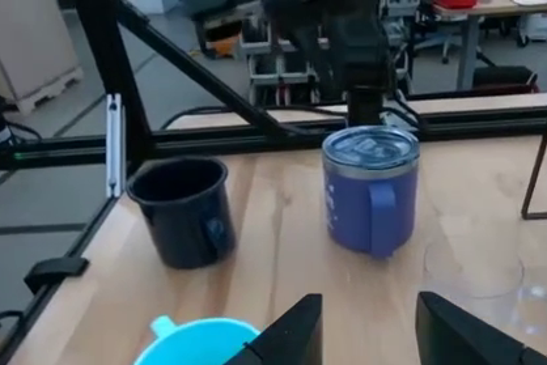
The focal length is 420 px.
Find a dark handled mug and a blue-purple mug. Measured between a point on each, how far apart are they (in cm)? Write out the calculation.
Dark handled mug: pixel (170, 203), depth ≈ 39.6 cm
Blue-purple mug: pixel (370, 152), depth ≈ 42.9 cm
Difference in the image plane ≈ 19.9 cm
Depth difference = 42.9 - 39.6 = 3.3 cm
Total distance = √(difference in the image plane² + depth difference²) = √(19.9² + 3.3²) = 20.2 cm
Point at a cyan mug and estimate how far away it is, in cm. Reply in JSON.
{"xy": [193, 347], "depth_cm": 27.4}
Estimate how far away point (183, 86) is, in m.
3.440
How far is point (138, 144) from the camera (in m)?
0.647
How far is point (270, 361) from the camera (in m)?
0.068
